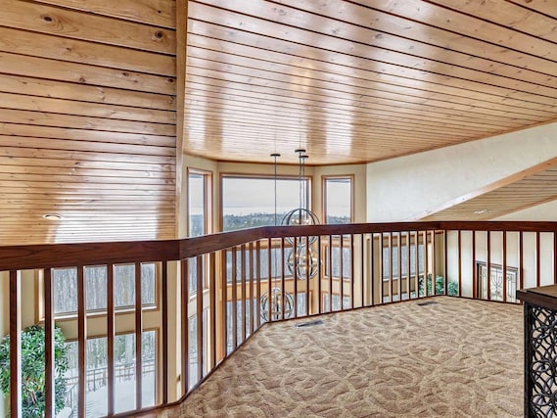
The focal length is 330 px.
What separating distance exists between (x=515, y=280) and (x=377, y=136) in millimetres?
6240

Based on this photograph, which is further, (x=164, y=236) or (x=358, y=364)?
(x=164, y=236)

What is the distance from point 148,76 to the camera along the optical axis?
2132mm

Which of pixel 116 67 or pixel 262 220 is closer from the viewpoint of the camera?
pixel 116 67

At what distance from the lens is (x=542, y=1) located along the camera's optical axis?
1802 mm

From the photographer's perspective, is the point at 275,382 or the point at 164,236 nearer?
the point at 275,382

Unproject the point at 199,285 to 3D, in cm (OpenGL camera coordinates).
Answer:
(-52, -50, -216)

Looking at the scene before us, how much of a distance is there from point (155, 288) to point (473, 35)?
6.36m

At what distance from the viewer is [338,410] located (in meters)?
1.99

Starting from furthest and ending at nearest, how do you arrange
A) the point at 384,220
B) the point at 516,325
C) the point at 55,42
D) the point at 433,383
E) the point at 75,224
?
the point at 384,220 → the point at 75,224 → the point at 516,325 → the point at 433,383 → the point at 55,42

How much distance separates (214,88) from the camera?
9.04 ft

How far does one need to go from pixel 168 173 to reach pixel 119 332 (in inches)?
165

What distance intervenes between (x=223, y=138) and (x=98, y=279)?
3882mm

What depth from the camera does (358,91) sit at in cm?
293

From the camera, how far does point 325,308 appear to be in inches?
306

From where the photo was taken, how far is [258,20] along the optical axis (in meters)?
1.80

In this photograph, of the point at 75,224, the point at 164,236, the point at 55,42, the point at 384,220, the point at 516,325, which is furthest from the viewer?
the point at 384,220

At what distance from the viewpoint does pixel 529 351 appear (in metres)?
1.60

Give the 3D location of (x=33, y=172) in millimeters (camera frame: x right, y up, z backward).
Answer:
(-2261, 335, -2997)

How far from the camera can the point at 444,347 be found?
9.29 feet

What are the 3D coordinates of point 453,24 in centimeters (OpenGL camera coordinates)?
(101, 106, -196)

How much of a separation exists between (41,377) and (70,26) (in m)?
5.22

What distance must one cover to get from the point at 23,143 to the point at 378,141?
4.40m
